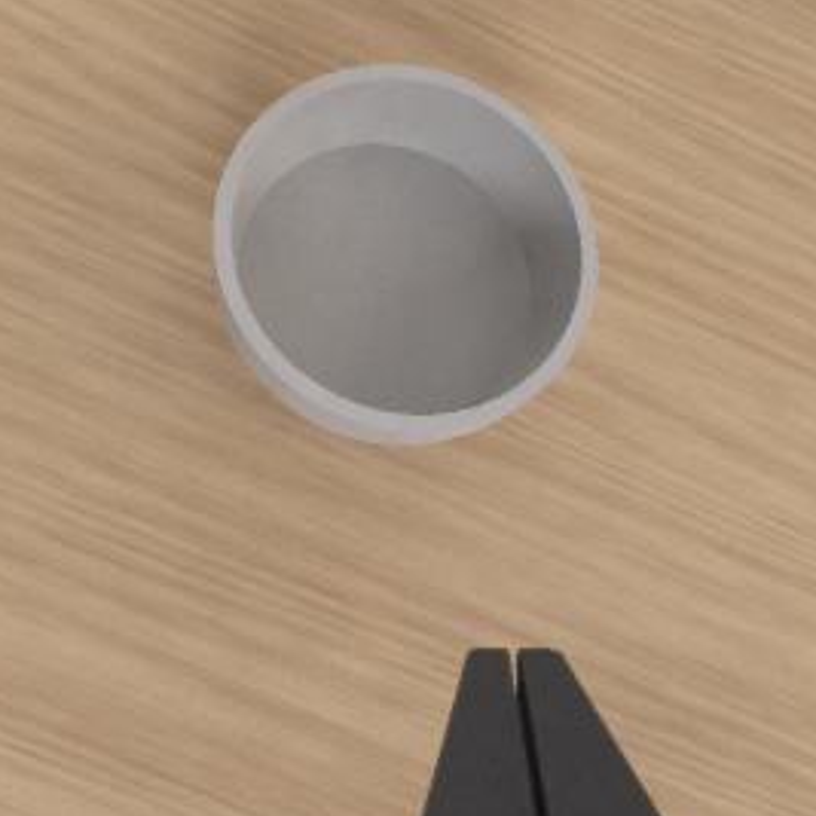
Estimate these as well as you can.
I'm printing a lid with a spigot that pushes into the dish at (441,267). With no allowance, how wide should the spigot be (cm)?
5.2

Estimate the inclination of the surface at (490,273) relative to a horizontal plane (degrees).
0

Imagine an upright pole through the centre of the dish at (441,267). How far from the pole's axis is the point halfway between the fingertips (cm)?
6.0

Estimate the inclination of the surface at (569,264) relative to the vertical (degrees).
5

